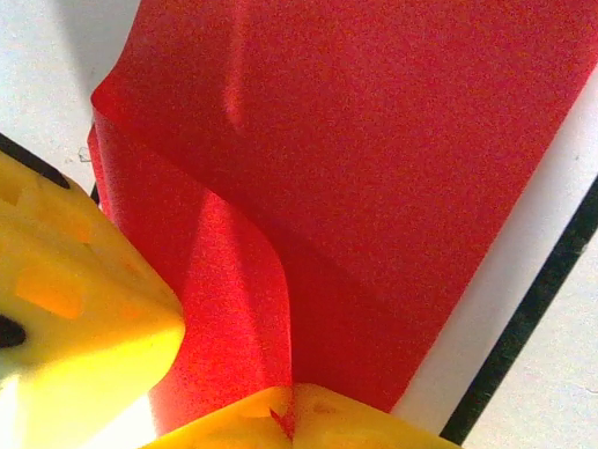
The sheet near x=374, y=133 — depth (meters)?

0.087 m.

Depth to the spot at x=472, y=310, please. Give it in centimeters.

It's 8.1 cm away.

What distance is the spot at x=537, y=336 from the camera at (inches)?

The depth is 3.0 in.

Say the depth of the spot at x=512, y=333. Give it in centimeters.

7.8 cm or so.

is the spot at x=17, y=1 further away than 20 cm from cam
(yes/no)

No

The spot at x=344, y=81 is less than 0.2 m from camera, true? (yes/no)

Yes

